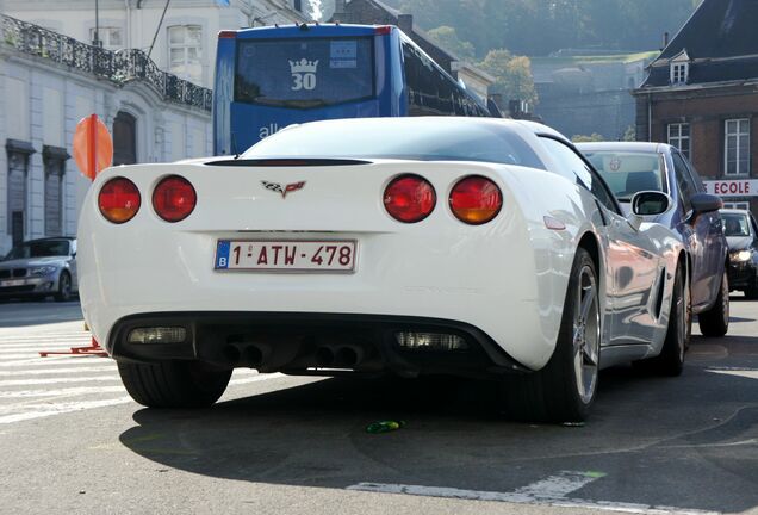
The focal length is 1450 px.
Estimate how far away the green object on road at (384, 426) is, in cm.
592.2
